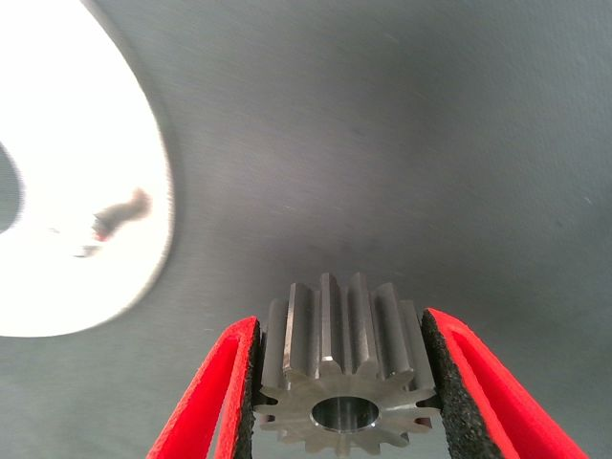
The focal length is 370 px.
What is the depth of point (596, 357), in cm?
14.4
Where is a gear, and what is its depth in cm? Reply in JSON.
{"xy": [347, 380], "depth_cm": 7.5}
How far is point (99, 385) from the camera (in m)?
0.17
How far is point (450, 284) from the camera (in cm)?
12.9
